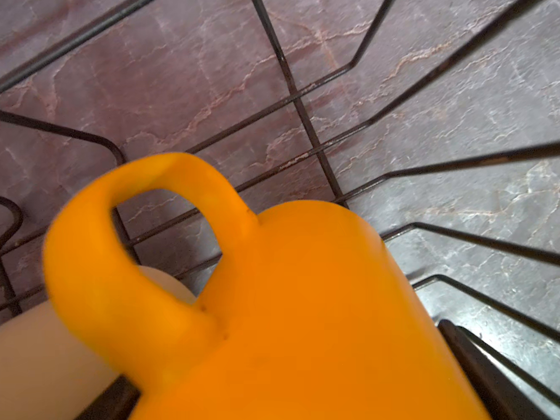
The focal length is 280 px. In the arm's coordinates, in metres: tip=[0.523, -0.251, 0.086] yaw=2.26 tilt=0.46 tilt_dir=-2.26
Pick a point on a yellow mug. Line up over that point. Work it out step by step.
Yellow mug: pixel (242, 356)
Going straight down, the gripper lands at: (319, 268)
Gap right in the picture: about -0.008 m
Gap up in the picture: about 0.020 m (measured in the arm's xy plane; from this camera angle, the point appears below the landing spot)
Picture right, in the arm's axes = (cos(yaw), sin(yaw)) = (cos(2.26), sin(2.26)) = (-0.636, 0.772)
Picture up, in the arm's axes = (-sin(yaw), cos(yaw)) = (-0.772, -0.636)
Move = gap right * picture right + gap up * picture up = -0.008 * (-0.636, 0.772) + 0.020 * (-0.772, -0.636) = (-0.010, -0.019) m
Goal = tip + move = (0.523, -0.251) + (-0.010, -0.019) = (0.513, -0.270) m
Length of the move = sqrt((-0.010)^2 + (-0.019)^2) = 0.021 m
Lined up already (within 0.02 m)? 0.021 >= 0.02, so no
